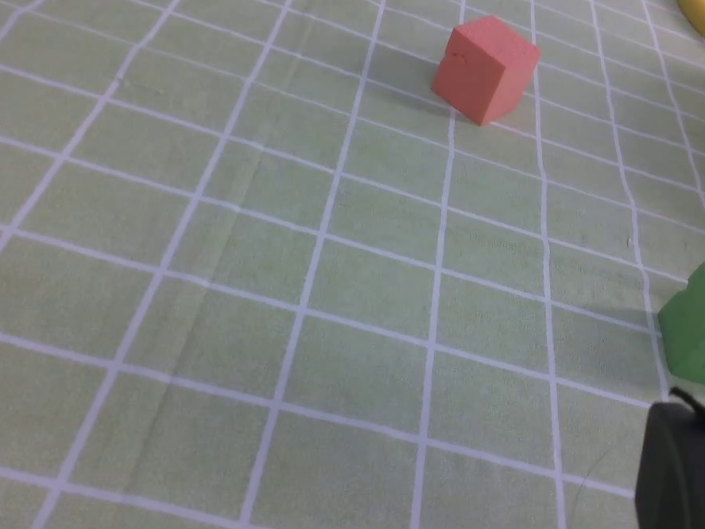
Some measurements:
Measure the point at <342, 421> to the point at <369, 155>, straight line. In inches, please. About 5.3 inches apart.
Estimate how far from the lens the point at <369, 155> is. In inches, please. The depth is 12.6 inches.
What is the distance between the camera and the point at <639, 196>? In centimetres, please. It's about 35.7 centimetres away.
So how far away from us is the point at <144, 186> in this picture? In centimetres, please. Roughly 27.2 centimetres.
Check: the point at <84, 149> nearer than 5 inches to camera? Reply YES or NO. NO
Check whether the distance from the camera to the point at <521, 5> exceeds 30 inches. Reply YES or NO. NO
